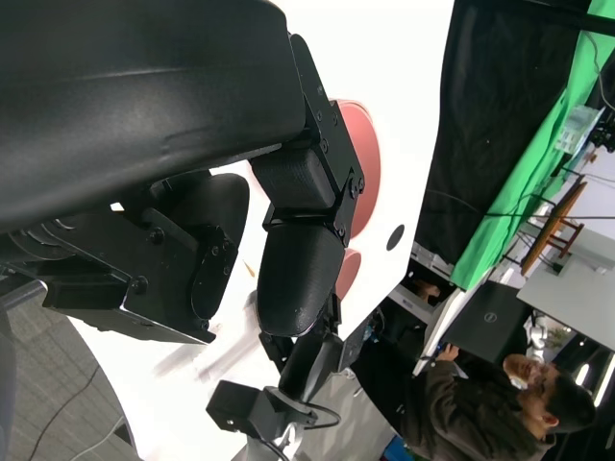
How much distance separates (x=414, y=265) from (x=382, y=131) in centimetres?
101.0

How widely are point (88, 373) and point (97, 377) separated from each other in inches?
1.62

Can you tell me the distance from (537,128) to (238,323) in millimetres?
740

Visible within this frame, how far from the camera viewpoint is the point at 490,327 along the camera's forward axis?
1.519 meters

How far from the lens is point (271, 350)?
1.539ft

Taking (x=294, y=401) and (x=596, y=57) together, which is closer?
(x=294, y=401)

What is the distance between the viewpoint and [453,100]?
2.901ft

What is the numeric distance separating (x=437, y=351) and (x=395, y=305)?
0.796ft

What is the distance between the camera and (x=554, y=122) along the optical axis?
0.813 meters

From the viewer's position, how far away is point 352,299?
2.322ft

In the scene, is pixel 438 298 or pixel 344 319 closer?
pixel 344 319

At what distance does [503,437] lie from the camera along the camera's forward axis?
1239 mm

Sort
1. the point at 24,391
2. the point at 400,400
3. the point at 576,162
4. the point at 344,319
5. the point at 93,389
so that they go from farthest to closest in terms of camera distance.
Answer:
the point at 400,400
the point at 576,162
the point at 93,389
the point at 24,391
the point at 344,319

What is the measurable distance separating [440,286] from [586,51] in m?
0.881

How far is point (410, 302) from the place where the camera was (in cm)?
149.6

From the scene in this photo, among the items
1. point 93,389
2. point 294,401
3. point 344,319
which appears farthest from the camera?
point 93,389

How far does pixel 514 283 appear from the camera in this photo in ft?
5.091

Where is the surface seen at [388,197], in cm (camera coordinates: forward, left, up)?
(61.0, -12.1, 5.3)

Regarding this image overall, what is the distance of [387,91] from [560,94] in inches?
19.90

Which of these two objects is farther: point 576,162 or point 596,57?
point 576,162

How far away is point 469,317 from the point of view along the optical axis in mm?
1550

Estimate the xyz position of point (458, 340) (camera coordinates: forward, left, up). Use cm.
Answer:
(154.6, -59.5, -44.9)

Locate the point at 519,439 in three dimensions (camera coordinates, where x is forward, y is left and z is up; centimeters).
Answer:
(121.5, -66.6, -67.4)
